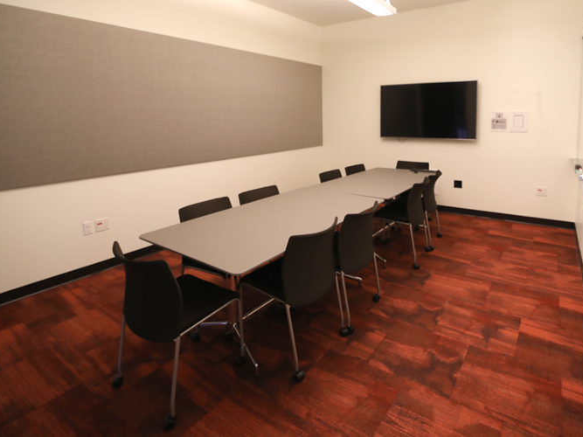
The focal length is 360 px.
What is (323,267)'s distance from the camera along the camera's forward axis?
89.9 inches

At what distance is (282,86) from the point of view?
582 centimetres

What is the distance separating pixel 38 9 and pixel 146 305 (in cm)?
294

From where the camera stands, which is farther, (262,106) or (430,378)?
(262,106)

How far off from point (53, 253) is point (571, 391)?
418cm

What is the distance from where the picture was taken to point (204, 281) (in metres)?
2.41

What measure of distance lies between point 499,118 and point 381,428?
4670 mm

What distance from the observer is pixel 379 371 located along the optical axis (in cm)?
221

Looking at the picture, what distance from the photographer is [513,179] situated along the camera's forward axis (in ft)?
16.2

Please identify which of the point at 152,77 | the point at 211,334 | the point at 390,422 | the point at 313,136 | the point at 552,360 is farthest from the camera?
the point at 313,136

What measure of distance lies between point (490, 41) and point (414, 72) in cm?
110

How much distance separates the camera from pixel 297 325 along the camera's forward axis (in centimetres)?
275

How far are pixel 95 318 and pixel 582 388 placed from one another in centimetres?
339

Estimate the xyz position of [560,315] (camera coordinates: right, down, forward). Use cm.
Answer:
(207, 75, 268)

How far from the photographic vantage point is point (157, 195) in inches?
170

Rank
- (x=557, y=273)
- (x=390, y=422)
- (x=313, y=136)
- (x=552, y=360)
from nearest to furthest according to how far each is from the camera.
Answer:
1. (x=390, y=422)
2. (x=552, y=360)
3. (x=557, y=273)
4. (x=313, y=136)

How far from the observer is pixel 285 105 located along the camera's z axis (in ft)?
19.4

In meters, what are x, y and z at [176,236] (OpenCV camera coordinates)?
(-0.77, 0.12, 2.46)

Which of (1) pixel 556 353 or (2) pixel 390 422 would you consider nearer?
(2) pixel 390 422

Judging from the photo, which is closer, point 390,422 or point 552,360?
point 390,422

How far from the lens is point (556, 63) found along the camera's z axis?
4363 millimetres

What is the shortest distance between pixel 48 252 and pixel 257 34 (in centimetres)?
396

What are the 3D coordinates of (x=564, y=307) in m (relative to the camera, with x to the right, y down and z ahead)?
(2.19, 0.71, 2.80)
